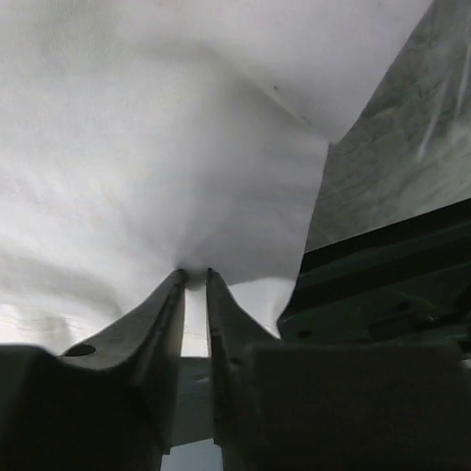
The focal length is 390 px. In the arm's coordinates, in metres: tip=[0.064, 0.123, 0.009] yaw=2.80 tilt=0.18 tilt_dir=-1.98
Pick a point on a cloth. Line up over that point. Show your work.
Cloth: pixel (84, 147)
Going straight down, the gripper lands at: (195, 281)
Error right in the picture ≈ -0.031 m
Error up in the picture ≈ 0.057 m
Picture right, in the arm's axes = (cos(yaw), sin(yaw)) = (cos(2.80), sin(2.80)) = (-0.942, 0.335)
Picture up, in the arm's axes = (-sin(yaw), cos(yaw)) = (-0.335, -0.942)
Move = error right · picture right + error up · picture up = -0.031 · (-0.942, 0.335) + 0.057 · (-0.335, -0.942) = (0.010, -0.064) m
Target = tip + move = (0.064, 0.123) + (0.010, -0.064) = (0.074, 0.059) m
Length of the move = √(0.010² + (-0.064)²) = 0.065 m
Already lined up (within 0.02 m)? 0.065 ≥ 0.02, so no
